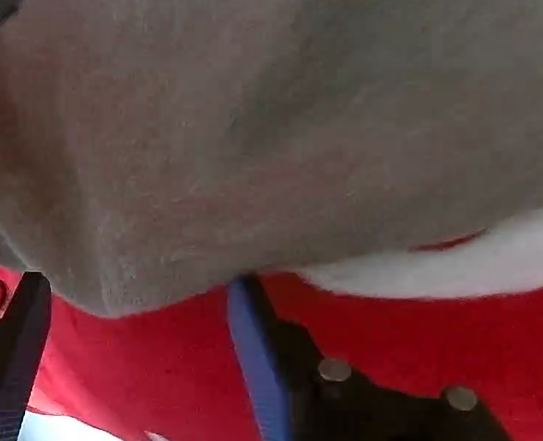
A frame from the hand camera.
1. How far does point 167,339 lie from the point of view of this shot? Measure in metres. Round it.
It's 0.28m away.
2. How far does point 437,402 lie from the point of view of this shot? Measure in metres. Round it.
It's 0.09m away.
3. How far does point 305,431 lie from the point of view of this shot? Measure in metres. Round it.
It's 0.08m away.
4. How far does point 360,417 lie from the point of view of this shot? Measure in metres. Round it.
It's 0.08m away.
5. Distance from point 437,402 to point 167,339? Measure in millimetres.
Around 224mm.
